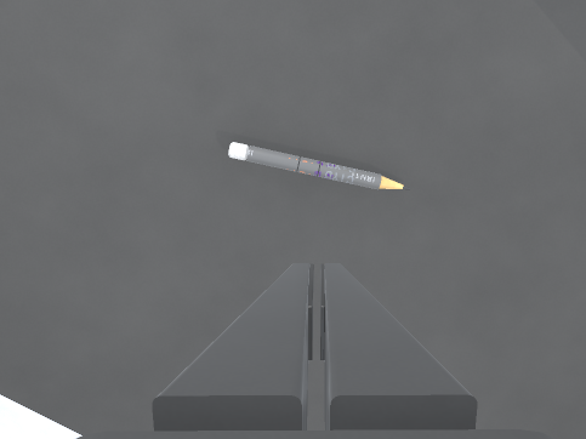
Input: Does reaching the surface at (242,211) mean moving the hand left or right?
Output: left
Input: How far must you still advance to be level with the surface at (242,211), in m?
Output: approximately 0.135 m
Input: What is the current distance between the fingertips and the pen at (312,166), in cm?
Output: approximately 12.8 cm
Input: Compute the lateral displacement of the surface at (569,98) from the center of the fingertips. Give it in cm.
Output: right: 11.9 cm
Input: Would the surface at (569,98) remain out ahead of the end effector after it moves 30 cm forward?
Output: no
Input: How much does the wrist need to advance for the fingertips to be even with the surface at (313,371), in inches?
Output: approximately 5.3 in
